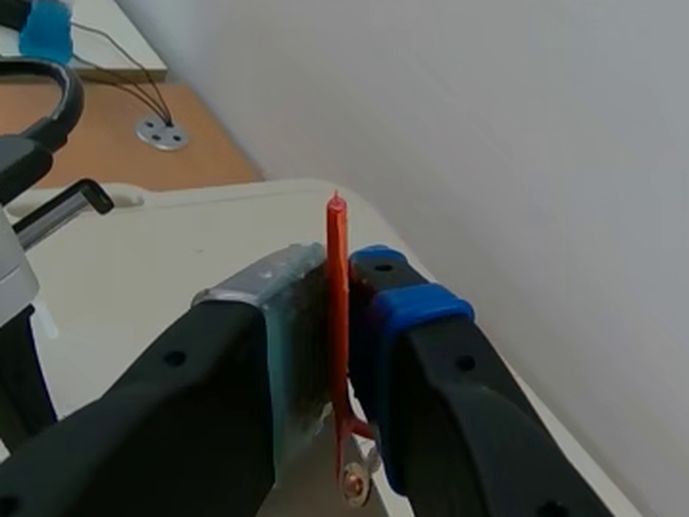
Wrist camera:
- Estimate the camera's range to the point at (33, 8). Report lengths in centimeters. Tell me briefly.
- 105.5 centimetres, roughly.
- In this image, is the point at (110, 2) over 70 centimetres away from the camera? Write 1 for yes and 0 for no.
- 1
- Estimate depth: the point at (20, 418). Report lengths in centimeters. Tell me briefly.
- About 22.8 centimetres.
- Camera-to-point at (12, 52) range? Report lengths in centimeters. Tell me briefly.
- Roughly 106.6 centimetres from the viewpoint.
